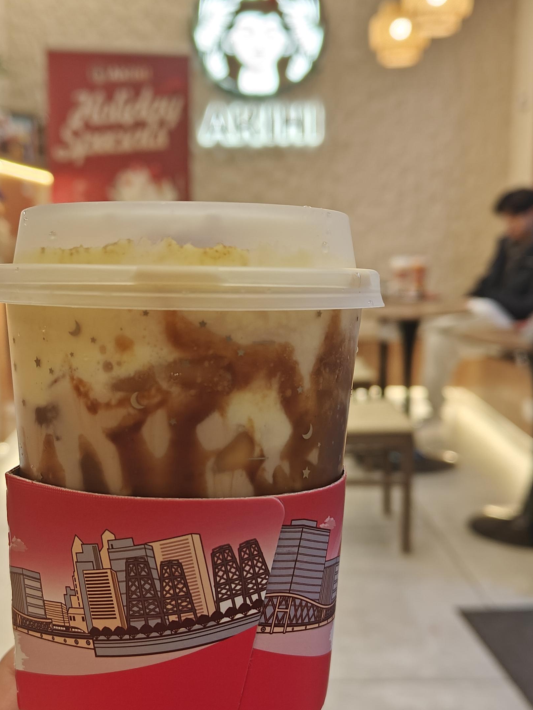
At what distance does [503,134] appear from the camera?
25.0 ft

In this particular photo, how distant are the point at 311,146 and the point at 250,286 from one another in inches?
282

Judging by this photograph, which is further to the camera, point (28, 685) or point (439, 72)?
point (439, 72)

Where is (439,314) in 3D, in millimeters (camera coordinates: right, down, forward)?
(933, -220, 4862)

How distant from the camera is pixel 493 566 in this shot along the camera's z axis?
12.2 feet

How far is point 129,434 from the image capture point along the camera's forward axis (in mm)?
552

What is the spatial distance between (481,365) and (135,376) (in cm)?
611

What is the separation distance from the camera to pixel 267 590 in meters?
0.56

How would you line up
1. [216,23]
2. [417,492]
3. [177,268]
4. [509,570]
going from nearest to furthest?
[177,268] < [509,570] < [417,492] < [216,23]

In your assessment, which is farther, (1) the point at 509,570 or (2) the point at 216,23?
(2) the point at 216,23

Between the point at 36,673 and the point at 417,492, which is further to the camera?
the point at 417,492

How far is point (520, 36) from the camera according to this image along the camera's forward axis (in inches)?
292

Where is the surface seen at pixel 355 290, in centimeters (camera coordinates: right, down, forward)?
(6, -4, 58)

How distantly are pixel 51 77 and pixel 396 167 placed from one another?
593 cm

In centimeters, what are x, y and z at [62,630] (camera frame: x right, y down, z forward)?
(-13, 18, 57)

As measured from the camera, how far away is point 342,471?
25.1 inches

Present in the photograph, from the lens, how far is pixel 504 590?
3.46 m

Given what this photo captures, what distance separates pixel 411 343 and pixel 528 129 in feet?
8.92

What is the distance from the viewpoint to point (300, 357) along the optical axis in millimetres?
580

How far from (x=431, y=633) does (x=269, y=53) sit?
17.9ft

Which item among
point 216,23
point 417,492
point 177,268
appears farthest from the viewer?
point 216,23

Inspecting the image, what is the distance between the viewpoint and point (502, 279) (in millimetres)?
5899

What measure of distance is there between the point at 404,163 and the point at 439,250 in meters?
0.80
